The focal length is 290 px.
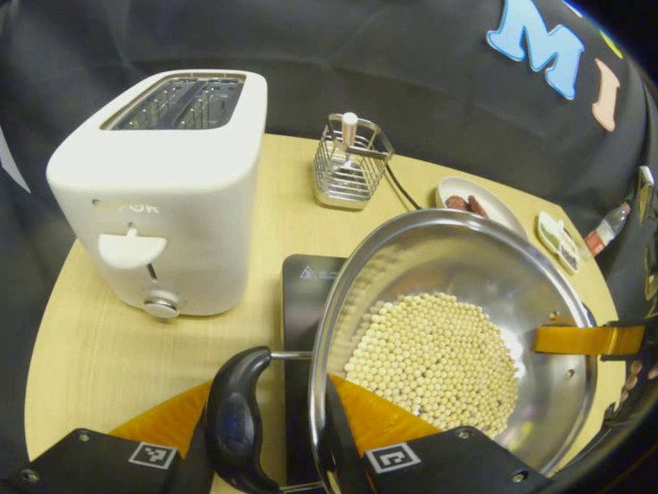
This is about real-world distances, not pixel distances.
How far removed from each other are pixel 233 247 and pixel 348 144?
0.209 metres

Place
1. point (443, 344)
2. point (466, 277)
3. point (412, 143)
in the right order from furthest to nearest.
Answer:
point (412, 143)
point (466, 277)
point (443, 344)

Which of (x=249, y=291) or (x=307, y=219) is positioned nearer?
(x=249, y=291)

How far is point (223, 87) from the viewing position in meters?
0.220

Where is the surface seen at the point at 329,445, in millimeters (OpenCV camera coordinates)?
(5, 81, 80)

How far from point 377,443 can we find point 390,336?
0.133 meters

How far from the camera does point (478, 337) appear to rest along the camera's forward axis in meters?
0.231

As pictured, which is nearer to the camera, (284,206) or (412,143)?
(284,206)

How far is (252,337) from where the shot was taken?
23.4 centimetres

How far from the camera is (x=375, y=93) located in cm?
44.8

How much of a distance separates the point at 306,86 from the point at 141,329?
0.468m

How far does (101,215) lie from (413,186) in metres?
0.473

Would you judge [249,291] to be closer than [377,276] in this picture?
No

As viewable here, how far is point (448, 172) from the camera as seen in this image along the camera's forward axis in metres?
0.580

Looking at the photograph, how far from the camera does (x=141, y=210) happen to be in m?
0.114

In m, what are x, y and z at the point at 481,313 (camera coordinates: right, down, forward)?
(0.155, 0.072, 0.247)

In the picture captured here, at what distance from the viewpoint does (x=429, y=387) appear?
0.182 m

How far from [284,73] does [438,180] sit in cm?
36.6

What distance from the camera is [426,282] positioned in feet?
0.773

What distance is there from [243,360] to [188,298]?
113 mm

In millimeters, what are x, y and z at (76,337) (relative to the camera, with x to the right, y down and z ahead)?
(-221, 95, 167)

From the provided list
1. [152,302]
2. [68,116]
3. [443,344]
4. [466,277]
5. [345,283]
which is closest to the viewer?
[345,283]

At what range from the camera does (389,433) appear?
0.081m
